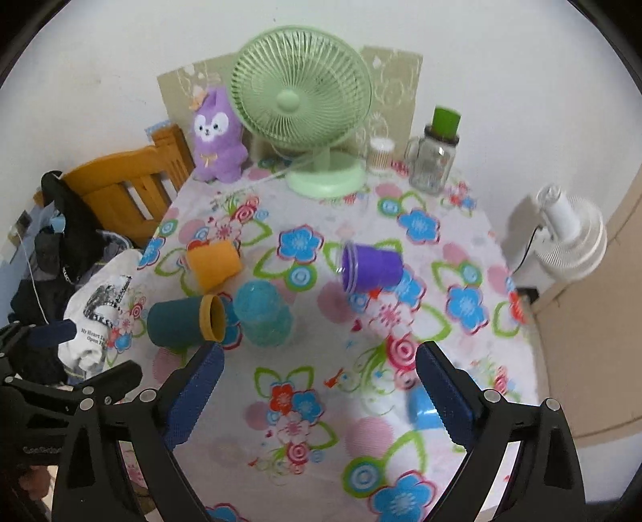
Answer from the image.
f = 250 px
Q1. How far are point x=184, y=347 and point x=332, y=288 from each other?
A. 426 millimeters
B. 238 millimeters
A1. B

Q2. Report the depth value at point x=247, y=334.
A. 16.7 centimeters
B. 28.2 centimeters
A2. B

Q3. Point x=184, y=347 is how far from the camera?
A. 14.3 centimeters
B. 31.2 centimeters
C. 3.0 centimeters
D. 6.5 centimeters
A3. B

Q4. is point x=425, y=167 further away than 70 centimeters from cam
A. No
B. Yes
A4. A

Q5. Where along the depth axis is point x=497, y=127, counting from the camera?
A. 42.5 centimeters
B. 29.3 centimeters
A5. A

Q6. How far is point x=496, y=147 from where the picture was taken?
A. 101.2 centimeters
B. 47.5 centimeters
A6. B

